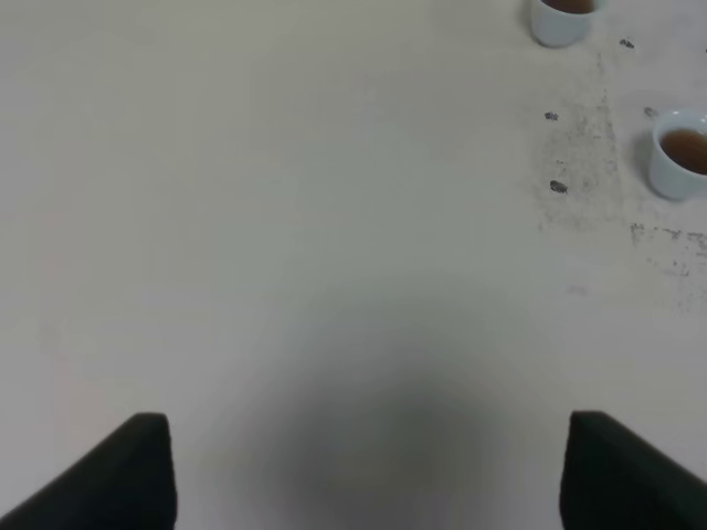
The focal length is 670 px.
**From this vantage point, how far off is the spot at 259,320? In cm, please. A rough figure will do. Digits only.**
35

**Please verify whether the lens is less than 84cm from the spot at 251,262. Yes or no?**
yes

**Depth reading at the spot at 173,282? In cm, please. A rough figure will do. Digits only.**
35

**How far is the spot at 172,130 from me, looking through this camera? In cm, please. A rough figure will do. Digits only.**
41

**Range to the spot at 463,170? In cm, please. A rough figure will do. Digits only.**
41

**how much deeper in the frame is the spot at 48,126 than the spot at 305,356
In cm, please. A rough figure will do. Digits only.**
7

